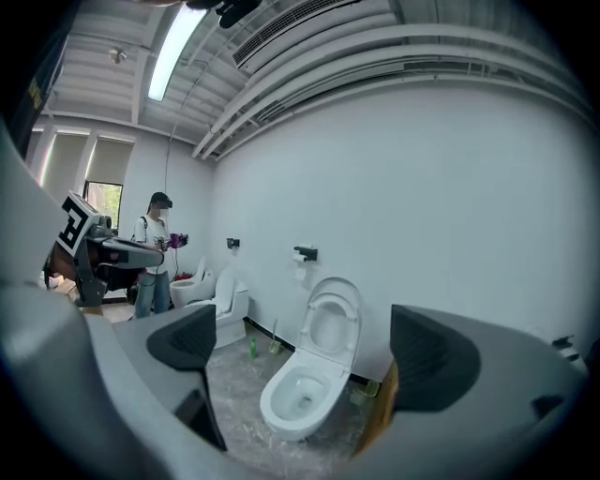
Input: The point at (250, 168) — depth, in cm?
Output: Roughly 162.8cm
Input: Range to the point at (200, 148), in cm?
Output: Roughly 173.8cm
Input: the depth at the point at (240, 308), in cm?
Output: Roughly 126.0cm
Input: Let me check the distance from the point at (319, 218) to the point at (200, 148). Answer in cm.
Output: Roughly 223.3cm
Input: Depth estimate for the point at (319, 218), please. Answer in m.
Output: Roughly 1.076m
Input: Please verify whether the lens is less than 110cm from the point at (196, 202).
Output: No
